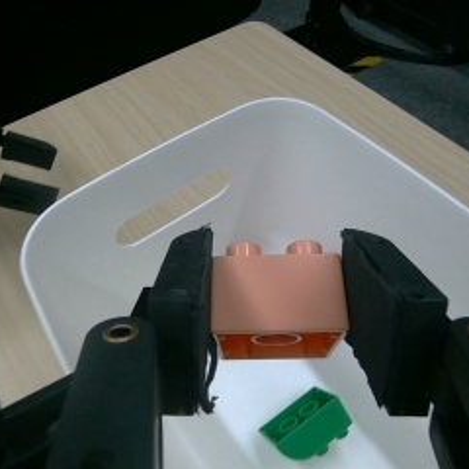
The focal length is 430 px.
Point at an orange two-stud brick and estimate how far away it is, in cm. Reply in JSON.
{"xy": [274, 303], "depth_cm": 9.8}
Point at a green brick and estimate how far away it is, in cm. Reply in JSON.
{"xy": [307, 421], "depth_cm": 25.4}
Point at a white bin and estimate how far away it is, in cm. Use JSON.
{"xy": [51, 284], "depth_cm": 20.8}
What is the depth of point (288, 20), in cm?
171.9
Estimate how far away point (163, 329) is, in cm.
7.3
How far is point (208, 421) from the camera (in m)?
0.28
